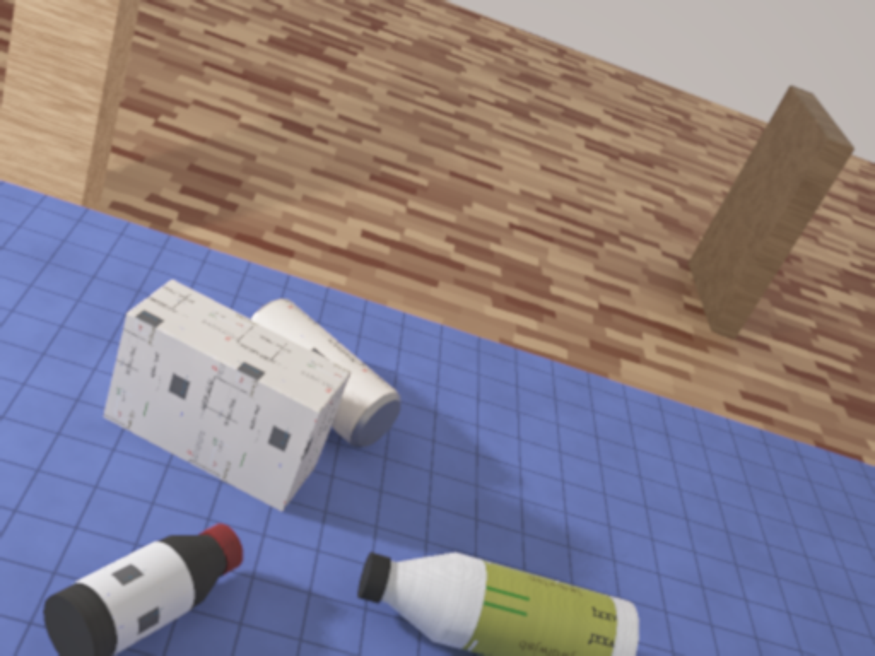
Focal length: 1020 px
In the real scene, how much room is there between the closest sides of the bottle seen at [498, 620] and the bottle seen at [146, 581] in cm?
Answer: 7.6 cm.
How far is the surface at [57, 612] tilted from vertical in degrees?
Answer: 0°.
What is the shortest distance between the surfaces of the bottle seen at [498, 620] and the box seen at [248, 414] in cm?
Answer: 7.5 cm.
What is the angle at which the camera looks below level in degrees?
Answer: 31°.
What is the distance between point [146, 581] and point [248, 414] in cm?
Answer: 14.3 cm.
